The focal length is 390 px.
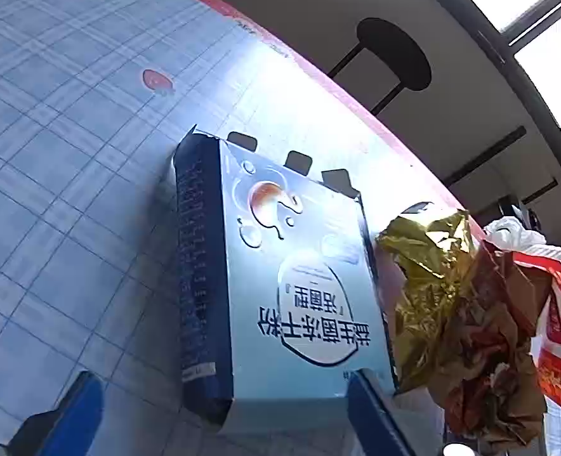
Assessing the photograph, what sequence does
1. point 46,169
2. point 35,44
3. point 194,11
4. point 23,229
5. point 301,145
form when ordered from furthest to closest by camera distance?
point 194,11 > point 301,145 > point 35,44 > point 46,169 > point 23,229

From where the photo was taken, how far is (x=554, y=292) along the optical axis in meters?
0.228

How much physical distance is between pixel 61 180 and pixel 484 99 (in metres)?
1.384

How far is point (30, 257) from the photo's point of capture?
148 mm

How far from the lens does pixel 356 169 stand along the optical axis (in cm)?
37.5

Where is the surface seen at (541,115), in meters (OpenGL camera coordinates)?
(1.098, 0.500, -1.314)

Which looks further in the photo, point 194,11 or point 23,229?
point 194,11

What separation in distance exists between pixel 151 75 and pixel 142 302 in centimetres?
17.6

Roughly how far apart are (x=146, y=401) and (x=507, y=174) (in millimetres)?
1638

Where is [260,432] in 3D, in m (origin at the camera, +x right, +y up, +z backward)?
(-0.007, -0.087, -0.151)

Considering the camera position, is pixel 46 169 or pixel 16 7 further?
pixel 16 7

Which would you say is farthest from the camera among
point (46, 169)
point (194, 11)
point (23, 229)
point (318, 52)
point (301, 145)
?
point (318, 52)

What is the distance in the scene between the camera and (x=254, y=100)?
0.326 meters

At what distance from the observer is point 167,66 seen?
28.0 cm

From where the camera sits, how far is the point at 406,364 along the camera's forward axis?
0.253 m

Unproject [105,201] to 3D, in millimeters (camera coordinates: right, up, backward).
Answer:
(-90, 15, -187)

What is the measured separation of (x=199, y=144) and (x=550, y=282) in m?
0.252

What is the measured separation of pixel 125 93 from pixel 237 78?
0.396 feet

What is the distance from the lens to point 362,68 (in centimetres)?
117.8

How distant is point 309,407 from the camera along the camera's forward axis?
163mm

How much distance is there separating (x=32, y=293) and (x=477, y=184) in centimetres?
163.4

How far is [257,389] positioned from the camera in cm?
14.6

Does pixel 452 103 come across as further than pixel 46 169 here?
Yes
